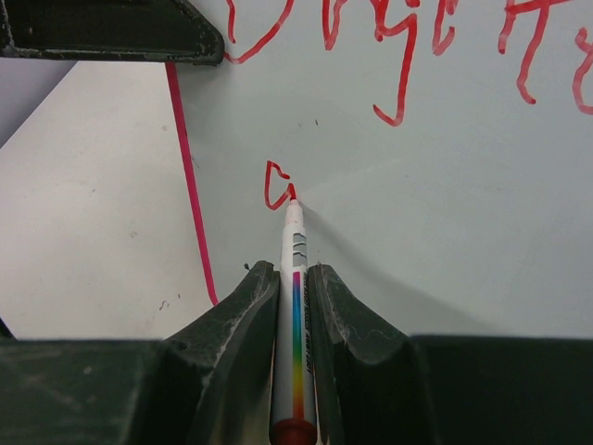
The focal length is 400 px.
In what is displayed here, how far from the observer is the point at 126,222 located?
37.8 centimetres

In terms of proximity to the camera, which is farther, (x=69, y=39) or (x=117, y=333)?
(x=117, y=333)

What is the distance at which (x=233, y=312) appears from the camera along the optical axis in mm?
93

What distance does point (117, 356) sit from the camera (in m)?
0.031

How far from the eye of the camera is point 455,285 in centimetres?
17.1

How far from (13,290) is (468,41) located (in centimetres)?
44.4

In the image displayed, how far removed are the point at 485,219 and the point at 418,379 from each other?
138mm

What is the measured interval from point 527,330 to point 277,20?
16.2 centimetres

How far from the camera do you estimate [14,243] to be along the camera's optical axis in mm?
422

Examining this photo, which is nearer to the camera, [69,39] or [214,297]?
[69,39]

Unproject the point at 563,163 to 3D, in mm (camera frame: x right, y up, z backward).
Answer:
(89, 20, -131)

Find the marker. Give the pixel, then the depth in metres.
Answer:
(294, 246), 0.156 metres

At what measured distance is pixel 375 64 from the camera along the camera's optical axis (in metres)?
0.149

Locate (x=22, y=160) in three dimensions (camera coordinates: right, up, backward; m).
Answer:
(-0.326, 0.073, -0.477)

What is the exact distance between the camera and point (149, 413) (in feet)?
0.101

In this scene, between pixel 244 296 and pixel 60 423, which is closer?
pixel 60 423

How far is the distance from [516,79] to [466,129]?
0.072ft

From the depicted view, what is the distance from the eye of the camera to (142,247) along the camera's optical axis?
35.9 centimetres
